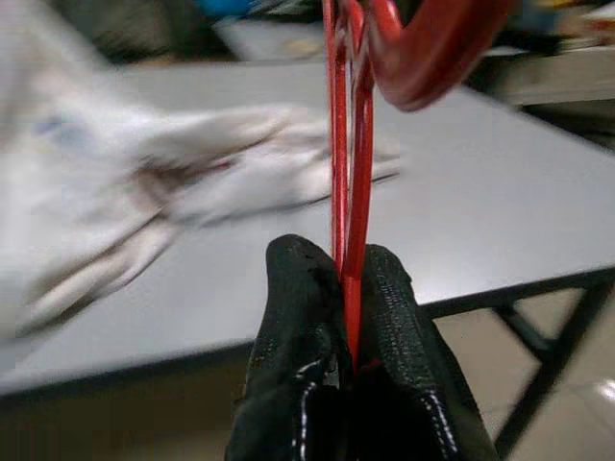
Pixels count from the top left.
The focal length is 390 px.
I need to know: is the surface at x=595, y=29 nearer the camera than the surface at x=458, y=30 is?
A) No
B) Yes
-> A) No
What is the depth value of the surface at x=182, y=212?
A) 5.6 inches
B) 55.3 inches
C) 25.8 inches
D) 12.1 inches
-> D) 12.1 inches
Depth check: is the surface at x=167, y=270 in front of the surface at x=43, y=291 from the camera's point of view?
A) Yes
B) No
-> B) No
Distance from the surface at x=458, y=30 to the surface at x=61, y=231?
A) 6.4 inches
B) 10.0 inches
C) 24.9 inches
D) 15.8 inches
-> B) 10.0 inches
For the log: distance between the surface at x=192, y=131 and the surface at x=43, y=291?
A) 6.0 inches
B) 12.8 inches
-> A) 6.0 inches
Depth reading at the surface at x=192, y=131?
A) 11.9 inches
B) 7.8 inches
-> A) 11.9 inches
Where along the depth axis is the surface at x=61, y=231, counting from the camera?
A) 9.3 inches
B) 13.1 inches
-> A) 9.3 inches
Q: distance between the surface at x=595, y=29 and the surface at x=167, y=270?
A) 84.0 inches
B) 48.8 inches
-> B) 48.8 inches
